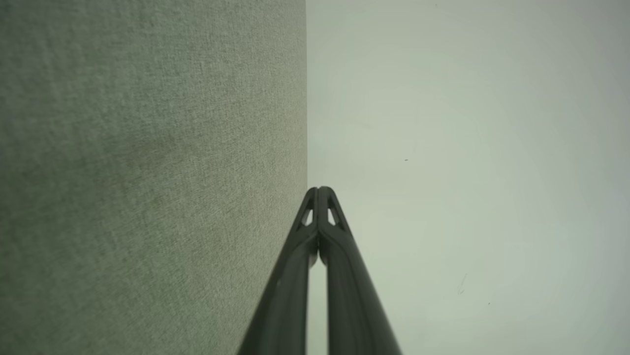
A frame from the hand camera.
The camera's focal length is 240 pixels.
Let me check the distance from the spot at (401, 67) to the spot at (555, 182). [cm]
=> 33.7cm
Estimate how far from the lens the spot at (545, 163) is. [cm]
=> 39.0cm
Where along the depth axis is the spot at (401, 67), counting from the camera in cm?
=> 39.9cm
